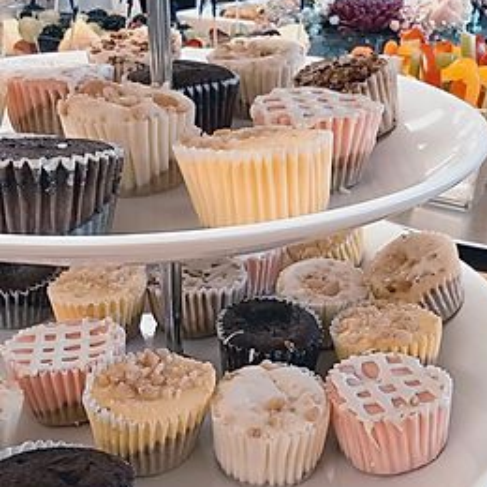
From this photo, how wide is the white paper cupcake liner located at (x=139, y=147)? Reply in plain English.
It's about 2.4 inches across.

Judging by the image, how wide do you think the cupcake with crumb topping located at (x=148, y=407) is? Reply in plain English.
Just about 2.7 inches.

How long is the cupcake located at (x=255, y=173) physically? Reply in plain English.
Looks like 2.7 inches.

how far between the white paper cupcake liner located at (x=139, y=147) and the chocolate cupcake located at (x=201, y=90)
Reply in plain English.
I get 3.4 inches.

